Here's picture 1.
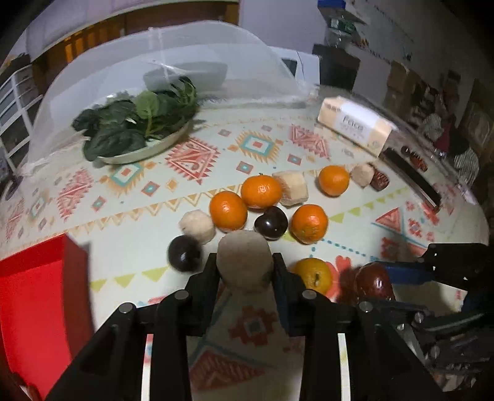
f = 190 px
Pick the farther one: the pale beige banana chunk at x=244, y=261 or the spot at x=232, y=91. the spot at x=232, y=91
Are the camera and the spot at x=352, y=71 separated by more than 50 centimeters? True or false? true
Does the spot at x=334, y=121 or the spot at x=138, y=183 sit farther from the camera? the spot at x=334, y=121
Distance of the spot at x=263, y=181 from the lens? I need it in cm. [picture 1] 16.3 centimeters
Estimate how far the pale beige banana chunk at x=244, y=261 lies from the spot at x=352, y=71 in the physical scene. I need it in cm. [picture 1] 175.5 centimeters
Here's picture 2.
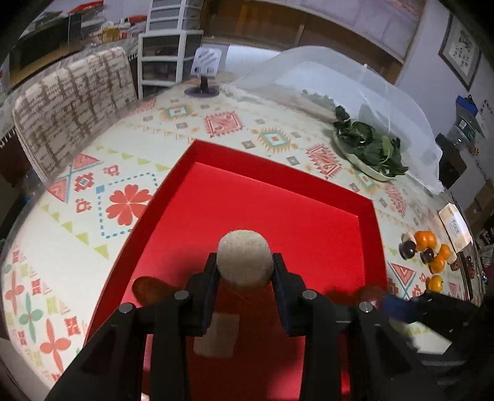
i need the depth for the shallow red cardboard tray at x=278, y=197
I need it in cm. 21.6 centimeters
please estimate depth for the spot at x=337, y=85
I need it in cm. 40.5 centimeters
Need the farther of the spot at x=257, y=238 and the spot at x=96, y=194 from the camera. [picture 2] the spot at x=96, y=194
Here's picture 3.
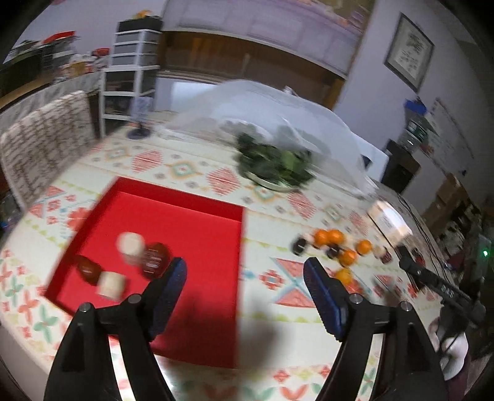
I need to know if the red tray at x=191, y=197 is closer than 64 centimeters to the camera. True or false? true
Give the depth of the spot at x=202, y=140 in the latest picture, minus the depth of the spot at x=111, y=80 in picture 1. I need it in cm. 21.4 centimeters
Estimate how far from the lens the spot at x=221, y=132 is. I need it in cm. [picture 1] 27.4 centimeters
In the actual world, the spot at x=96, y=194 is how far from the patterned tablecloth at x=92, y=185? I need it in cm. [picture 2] 1.9 centimeters
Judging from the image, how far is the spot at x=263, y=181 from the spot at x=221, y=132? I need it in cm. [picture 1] 15.4 centimeters
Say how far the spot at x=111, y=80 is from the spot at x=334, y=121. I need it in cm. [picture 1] 51.7 centimeters
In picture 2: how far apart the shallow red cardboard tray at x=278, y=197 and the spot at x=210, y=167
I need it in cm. 8.8 centimeters
